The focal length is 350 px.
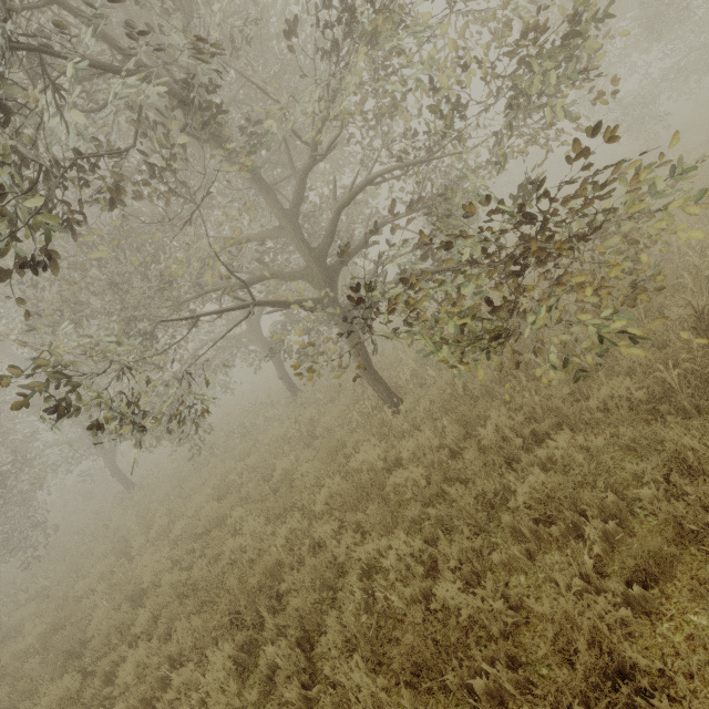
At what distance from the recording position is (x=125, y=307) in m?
7.34

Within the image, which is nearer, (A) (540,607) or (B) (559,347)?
(A) (540,607)

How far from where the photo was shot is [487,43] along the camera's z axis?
13.6ft

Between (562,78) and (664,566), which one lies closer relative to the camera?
(664,566)

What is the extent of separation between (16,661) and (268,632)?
6983mm

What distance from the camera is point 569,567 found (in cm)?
308

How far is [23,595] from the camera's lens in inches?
432

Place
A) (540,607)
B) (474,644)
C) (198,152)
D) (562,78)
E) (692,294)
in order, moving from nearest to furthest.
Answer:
1. (540,607)
2. (474,644)
3. (562,78)
4. (692,294)
5. (198,152)

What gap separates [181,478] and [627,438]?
40.0 ft

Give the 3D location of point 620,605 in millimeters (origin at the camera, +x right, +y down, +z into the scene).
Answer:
(1973, 1858, 2625)

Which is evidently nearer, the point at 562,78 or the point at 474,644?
the point at 474,644

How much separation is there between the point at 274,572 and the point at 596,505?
420cm

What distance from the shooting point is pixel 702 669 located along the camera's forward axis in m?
2.19

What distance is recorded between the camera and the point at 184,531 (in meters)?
7.97

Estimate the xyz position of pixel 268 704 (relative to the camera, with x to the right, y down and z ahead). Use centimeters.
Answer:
(-84, 343, 348)

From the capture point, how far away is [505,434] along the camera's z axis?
4629 millimetres

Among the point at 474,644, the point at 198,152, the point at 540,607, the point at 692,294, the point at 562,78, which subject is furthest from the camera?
the point at 198,152

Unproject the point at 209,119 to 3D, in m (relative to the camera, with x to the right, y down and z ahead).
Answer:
(-1.76, -2.87, 4.32)

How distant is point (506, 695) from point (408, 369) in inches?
266

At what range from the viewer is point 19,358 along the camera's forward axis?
48.9 ft

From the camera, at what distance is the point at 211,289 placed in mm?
6641

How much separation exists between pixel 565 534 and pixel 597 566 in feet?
1.34

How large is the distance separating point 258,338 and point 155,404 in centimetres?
403
